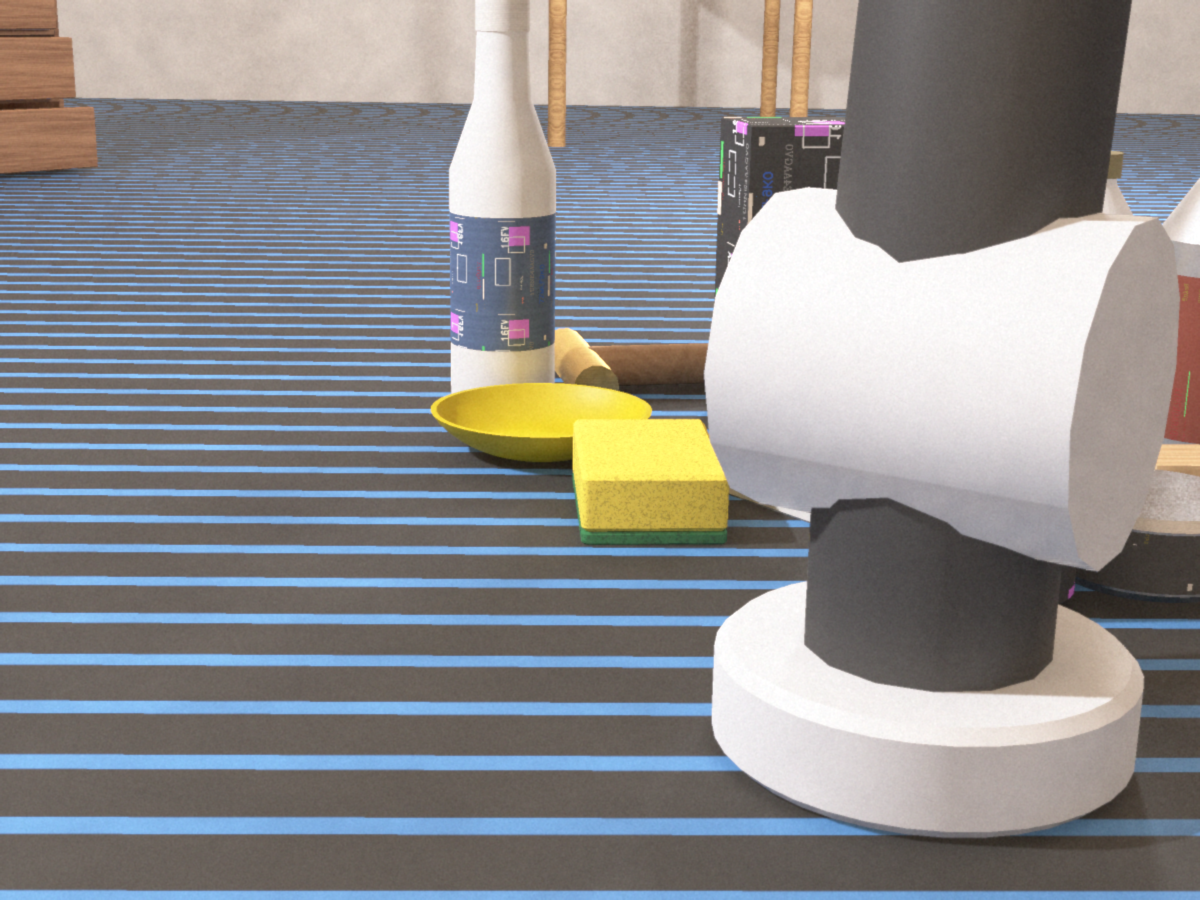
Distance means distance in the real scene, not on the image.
<question>Please estimate how far point [951, 446] lies from point [915, 614]. Reply in plain English.</question>
<answer>Just about 5.9 centimetres.</answer>
<question>Please estimate how far the bowl at [530, 417] lies from point [470, 18]. Reply in plain English.</question>
<answer>Just about 271.2 centimetres.</answer>
<question>Please estimate how far the sponge at [648, 483] lies from point [222, 278]. Reply in plain English.</question>
<answer>Just about 74.8 centimetres.</answer>
<question>Please estimate how far point [1137, 82] lies from the bottle at [502, 217]. Reply in plain English.</question>
<answer>Just about 297.5 centimetres.</answer>
<question>Please estimate how far point [1174, 354] lies from point [1070, 602]. Reply in plain English.</question>
<answer>Just about 17.8 centimetres.</answer>
